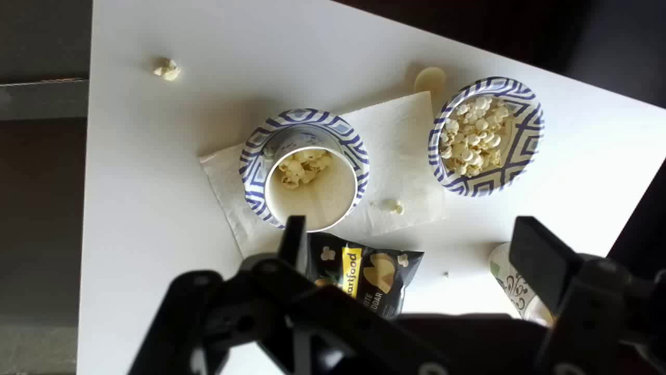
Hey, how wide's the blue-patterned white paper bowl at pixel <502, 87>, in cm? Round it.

15 centimeters or so.

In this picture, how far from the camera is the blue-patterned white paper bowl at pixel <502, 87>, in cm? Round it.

Depth: 44 centimeters.

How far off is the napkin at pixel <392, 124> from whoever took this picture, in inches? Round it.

Estimated at 19 inches.

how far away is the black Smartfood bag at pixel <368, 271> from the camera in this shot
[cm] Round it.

Roughly 52 centimeters from the viewpoint.

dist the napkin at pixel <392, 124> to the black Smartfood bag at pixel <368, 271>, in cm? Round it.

Straight line: 20 centimeters.

